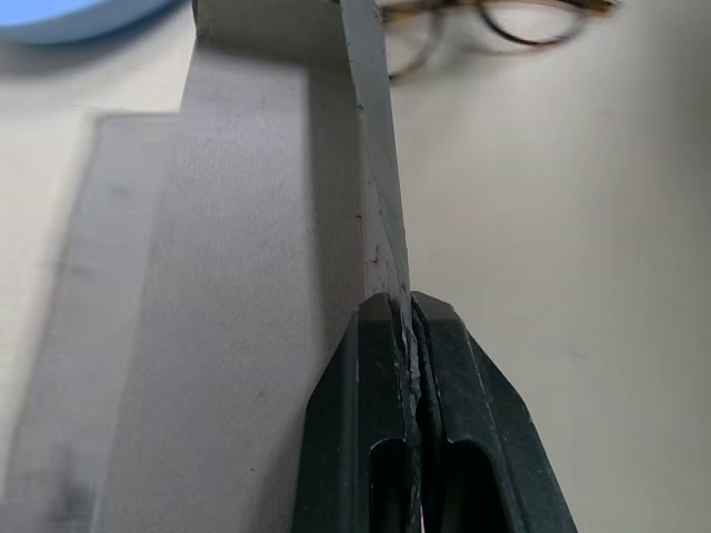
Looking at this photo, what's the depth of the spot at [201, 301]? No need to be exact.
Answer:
About 12 cm.
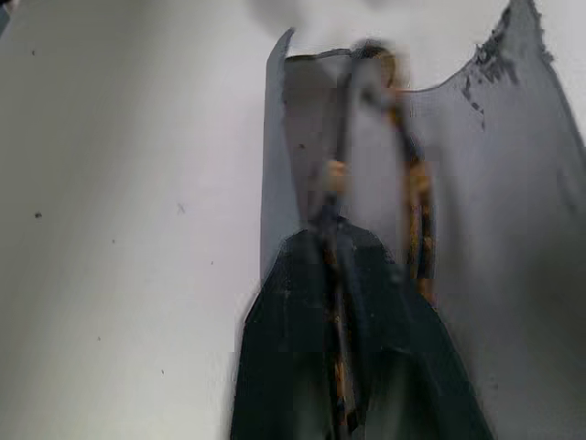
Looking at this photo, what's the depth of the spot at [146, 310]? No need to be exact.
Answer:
About 14 cm.
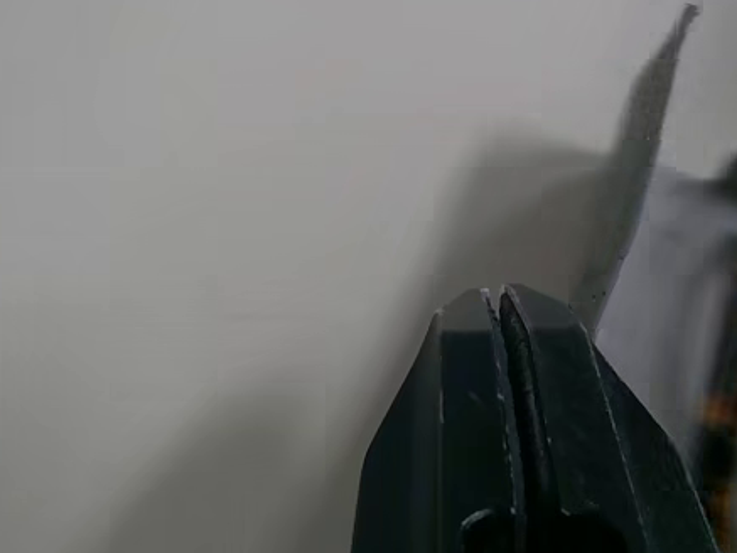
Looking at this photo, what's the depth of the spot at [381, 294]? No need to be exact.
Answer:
About 15 cm.
